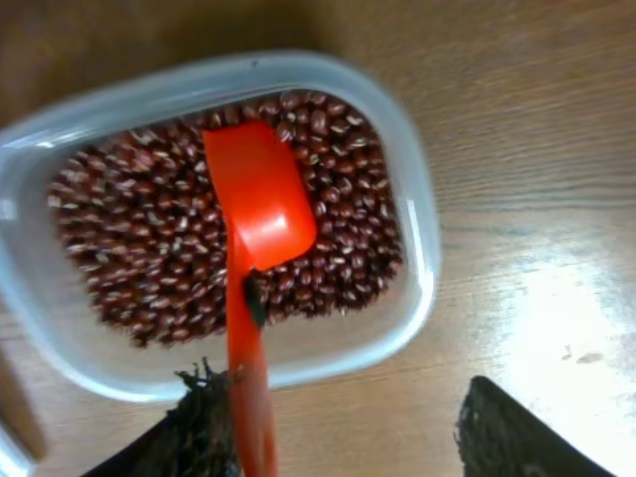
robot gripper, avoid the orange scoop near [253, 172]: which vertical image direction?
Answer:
Down.
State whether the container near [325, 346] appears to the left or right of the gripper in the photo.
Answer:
Left.
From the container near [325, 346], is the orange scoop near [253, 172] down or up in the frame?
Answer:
Up.
